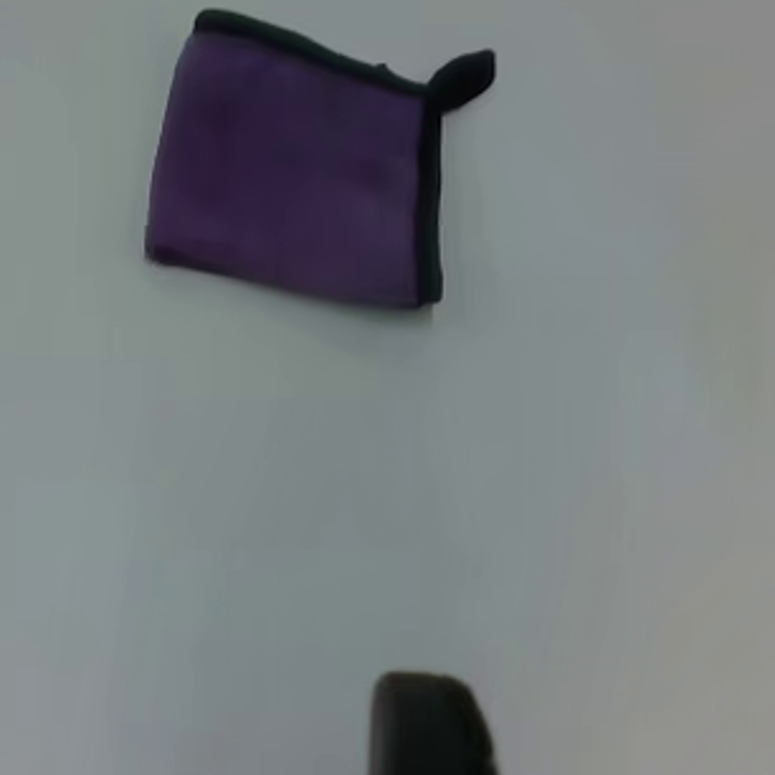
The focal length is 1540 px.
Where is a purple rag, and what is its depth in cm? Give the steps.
Position in the image: (297, 163)
Edge pixels: (166, 123), (438, 181)
Span in the image = √((438 - 166)² + (181 - 123)²) = 278 px
True span ≈ 10.7 cm
Depth = focal length × true span / span in the image = 1540 × 10.7 / 278 = 59.3 cm
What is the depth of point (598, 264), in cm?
59.5
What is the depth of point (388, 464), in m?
0.545
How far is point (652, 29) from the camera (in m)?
0.655
